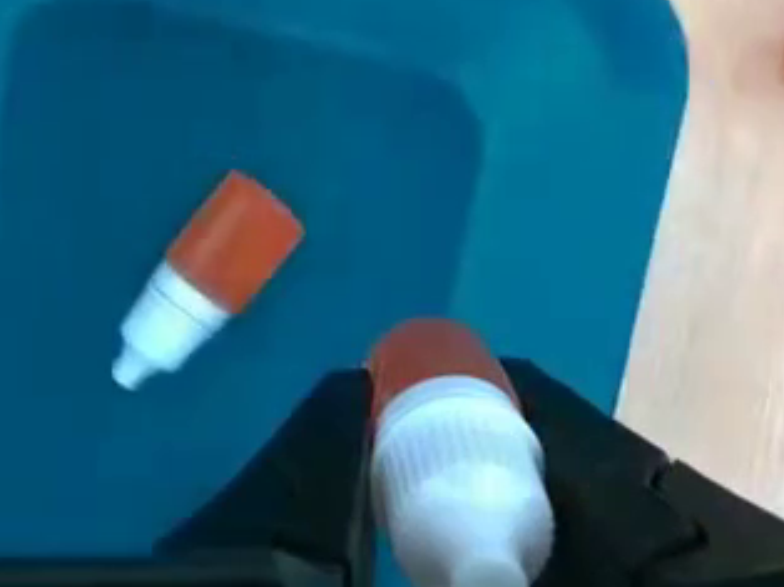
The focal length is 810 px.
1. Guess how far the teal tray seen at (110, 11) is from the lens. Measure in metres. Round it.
Its depth is about 0.17 m.
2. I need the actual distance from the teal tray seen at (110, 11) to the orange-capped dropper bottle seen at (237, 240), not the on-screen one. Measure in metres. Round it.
Roughly 0.06 m.
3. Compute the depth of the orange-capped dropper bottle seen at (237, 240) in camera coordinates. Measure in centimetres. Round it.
Looks like 17 cm.
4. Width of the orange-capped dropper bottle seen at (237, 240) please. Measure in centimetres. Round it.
The orange-capped dropper bottle seen at (237, 240): about 2 cm.
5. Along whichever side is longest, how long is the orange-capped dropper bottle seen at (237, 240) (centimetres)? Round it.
5 cm.
